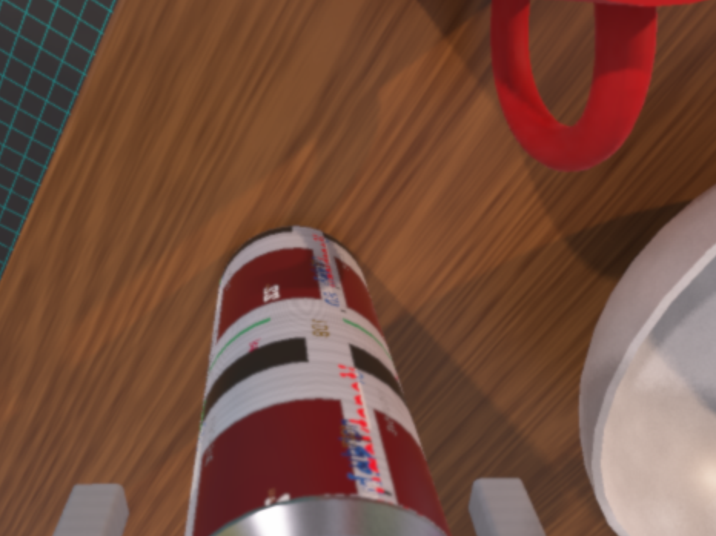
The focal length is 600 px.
Determine whether the gripper is lined up with the spot at (427,427) to a tolerance of 50 mm.
Nope

Aligning with the can. Lateral correction? Vertical correction in mm? Digits only. Count right and up as positive.
[+2, +19]

Tell me whether the jaws would still fall short of the bowl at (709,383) once pushed 200 mm along their axis.
Nope

Given the gripper's current pointing direction, how far ahead of the fingertips is the spot at (427,427) in mm? Digits only.
113

How far is the spot at (672,25) in front of your fingers, counting only the gripper's forward direction in mm? Digits only.
117

Camera view: the bowl left or right of the gripper?
right

